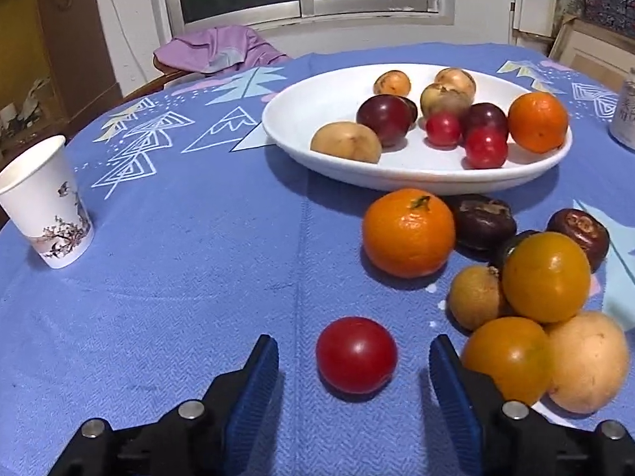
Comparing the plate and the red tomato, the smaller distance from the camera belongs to the red tomato.
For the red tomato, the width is 31 millimetres.
